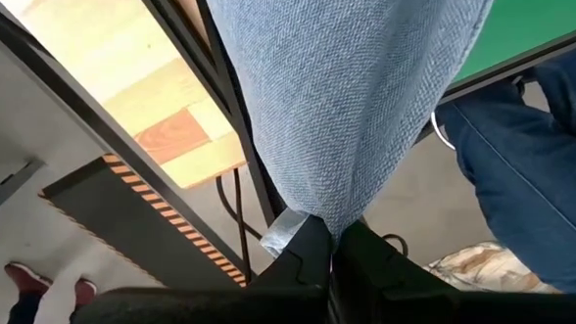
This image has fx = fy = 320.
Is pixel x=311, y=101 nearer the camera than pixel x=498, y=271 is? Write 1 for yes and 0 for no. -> 1
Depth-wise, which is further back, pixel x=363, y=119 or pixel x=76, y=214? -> pixel x=76, y=214
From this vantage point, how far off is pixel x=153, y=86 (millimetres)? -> 327
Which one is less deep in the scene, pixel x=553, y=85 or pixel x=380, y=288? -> pixel x=380, y=288
